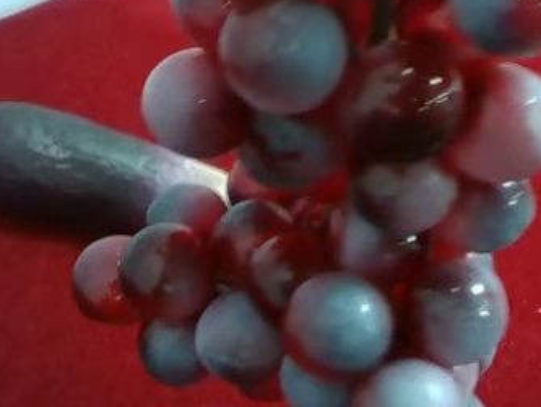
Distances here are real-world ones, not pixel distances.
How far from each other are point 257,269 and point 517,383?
27.5 cm

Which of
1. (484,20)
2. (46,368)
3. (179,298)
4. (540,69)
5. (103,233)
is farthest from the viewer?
(540,69)

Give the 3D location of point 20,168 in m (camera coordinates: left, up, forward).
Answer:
(0.104, 0.015, 0.426)

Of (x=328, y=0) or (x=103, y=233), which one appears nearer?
(x=328, y=0)

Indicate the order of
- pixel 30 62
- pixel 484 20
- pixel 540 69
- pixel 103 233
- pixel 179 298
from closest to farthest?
pixel 484 20, pixel 179 298, pixel 103 233, pixel 30 62, pixel 540 69

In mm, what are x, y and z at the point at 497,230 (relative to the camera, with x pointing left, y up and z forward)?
(-41, -5, 177)

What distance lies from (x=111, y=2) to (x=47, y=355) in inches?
9.62

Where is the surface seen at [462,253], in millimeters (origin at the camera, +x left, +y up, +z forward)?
(-36, -9, 183)

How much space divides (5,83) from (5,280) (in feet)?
0.415

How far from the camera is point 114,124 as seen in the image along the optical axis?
1.625 ft

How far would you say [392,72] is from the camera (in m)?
0.160

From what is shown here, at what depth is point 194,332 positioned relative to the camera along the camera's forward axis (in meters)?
0.200

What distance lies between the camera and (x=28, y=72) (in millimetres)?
510

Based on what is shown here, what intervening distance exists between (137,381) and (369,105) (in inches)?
10.06

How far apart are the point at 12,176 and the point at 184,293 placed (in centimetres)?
25.0

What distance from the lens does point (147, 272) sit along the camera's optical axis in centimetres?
19.7

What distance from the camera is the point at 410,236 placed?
17.9cm

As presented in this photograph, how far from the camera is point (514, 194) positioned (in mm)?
174

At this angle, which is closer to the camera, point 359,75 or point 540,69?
point 359,75

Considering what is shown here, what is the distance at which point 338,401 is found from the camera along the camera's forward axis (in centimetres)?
18.3

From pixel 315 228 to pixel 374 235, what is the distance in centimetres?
1.4

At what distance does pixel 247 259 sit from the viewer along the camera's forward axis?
190 mm

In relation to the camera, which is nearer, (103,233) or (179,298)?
(179,298)
